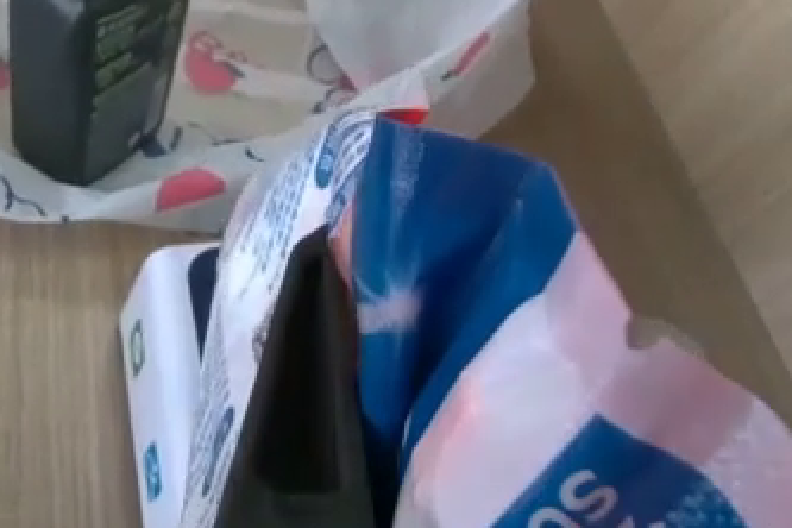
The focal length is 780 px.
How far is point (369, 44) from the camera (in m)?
0.40
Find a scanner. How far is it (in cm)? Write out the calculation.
Position in the image: (167, 429)
Endpoints: (141, 519), (173, 248)
Size in pixels = √((173 − 141)² + (519 − 248)²) = 273 px
Physical size ≈ 9.0 cm
Distance = focal length × physical size / size in pixels = 780 × 9.0 / 273 = 25.7 cm
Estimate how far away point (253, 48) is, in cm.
39.8
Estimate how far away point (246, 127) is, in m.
0.37
